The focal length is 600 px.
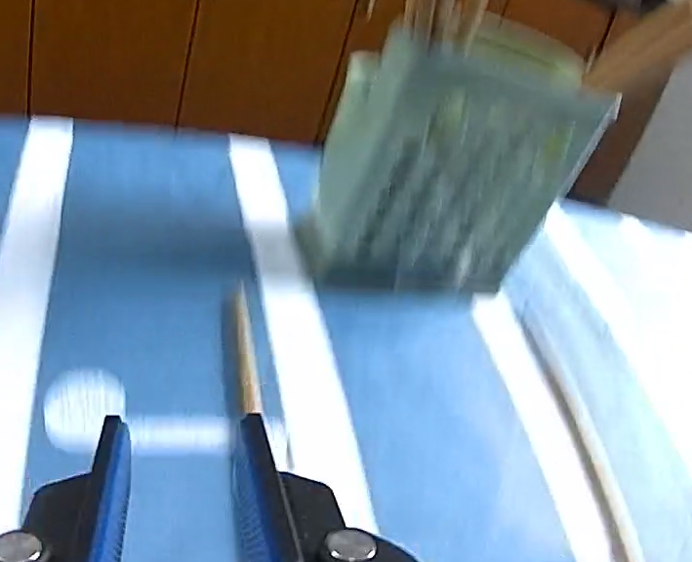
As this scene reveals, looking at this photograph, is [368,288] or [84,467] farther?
[368,288]

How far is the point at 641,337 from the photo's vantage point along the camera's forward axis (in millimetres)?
420

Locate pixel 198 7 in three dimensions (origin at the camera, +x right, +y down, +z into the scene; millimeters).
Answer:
(-317, -651, 1285)

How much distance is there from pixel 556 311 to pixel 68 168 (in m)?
0.331

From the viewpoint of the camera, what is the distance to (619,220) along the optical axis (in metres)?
0.574

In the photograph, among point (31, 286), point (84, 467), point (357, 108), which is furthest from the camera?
point (357, 108)

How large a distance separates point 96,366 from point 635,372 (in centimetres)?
34.3

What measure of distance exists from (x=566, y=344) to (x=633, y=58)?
0.599ft

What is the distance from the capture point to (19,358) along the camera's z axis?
0.727 ft

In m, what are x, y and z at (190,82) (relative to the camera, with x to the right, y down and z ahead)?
(-0.371, -0.502, 1.413)

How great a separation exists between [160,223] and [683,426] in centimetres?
36.5

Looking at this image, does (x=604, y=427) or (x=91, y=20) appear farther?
(x=91, y=20)

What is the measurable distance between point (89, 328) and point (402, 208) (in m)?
0.162

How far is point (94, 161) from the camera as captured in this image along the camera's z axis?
1.129 feet

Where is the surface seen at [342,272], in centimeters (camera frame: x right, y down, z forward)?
(-0.2, -0.4, 32.2)

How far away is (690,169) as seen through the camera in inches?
69.65

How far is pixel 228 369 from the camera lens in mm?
262

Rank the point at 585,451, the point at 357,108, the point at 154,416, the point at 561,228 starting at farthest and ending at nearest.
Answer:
the point at 561,228, the point at 585,451, the point at 357,108, the point at 154,416

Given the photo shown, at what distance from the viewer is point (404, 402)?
285 millimetres

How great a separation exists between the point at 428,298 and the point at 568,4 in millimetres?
1560

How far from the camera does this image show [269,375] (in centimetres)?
26.8

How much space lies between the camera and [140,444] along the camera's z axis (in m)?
0.216

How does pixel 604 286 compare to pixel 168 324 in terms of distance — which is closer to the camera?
pixel 168 324
